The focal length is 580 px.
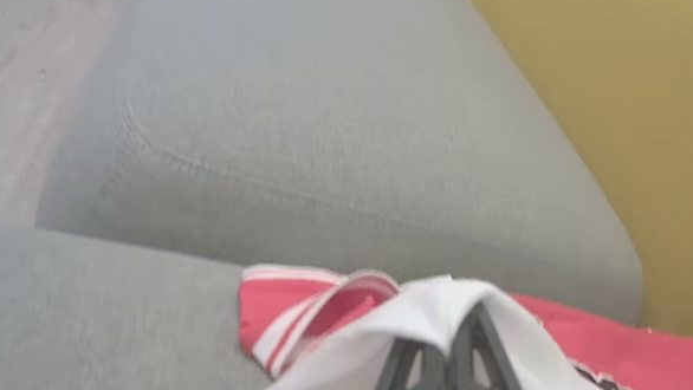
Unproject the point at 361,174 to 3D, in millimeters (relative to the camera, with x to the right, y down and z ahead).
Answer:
(13, -16, 474)

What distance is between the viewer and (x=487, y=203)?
0.514 meters

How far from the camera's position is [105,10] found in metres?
1.284

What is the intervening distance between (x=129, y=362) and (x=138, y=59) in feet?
1.075

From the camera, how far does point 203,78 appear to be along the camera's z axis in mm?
488

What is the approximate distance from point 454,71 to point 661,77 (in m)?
0.276

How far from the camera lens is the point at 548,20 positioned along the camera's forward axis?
39.61 inches

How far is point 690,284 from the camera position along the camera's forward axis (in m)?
0.582

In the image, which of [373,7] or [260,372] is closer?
[260,372]

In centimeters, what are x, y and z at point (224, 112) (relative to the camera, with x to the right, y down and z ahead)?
(-8.8, -6.0, 46.2)

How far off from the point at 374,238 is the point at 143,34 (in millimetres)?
266

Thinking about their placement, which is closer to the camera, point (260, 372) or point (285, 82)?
point (260, 372)

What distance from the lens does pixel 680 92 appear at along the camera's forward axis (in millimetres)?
672

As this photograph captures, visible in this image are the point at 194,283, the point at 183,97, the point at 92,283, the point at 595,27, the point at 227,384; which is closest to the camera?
the point at 227,384

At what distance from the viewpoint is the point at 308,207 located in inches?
17.59

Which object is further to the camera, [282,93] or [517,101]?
[517,101]

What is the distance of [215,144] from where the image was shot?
0.440 m

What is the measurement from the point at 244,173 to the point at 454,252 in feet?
0.594

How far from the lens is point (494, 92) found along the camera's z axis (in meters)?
0.716

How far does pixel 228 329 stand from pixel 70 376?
2.70 inches

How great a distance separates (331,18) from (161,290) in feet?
1.483

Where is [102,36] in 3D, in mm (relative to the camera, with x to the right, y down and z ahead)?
(-446, -291, 1196)

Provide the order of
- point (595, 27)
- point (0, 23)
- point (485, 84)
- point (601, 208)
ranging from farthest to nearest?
point (0, 23)
point (595, 27)
point (485, 84)
point (601, 208)
